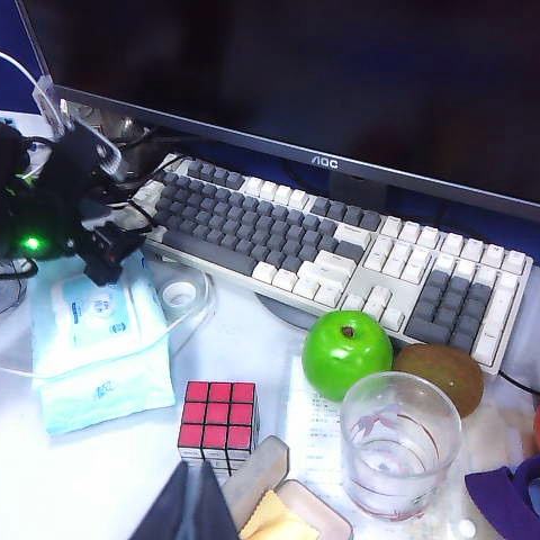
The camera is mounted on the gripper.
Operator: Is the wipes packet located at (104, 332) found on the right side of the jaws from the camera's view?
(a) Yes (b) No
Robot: (b) No
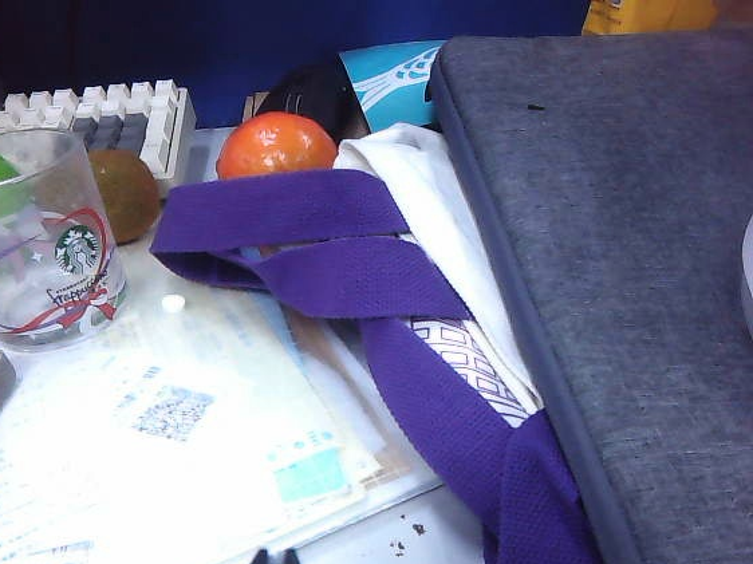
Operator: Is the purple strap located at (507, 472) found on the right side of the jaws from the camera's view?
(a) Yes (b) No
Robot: (a) Yes
